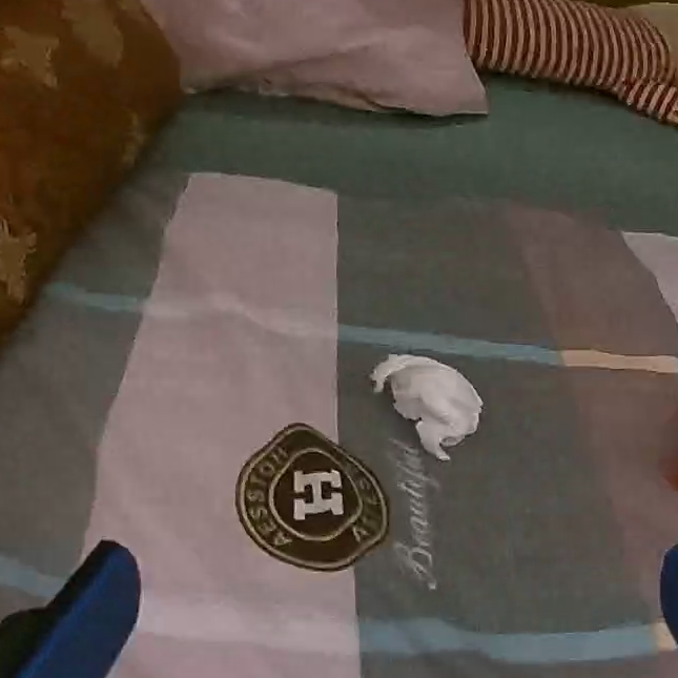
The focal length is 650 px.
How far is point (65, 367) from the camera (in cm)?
34.1
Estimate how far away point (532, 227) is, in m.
0.562
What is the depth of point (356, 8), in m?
0.692
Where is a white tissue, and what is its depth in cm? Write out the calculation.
Location: (431, 394)
Edges: (397, 356), (465, 436)
Apparent size = √((465 - 397)² + (436 - 356)²) = 105 px
Physical size ≈ 5.7 cm
Depth = focal length · physical size / apparent size = 650 · 5.7 / 105 = 35.3 cm
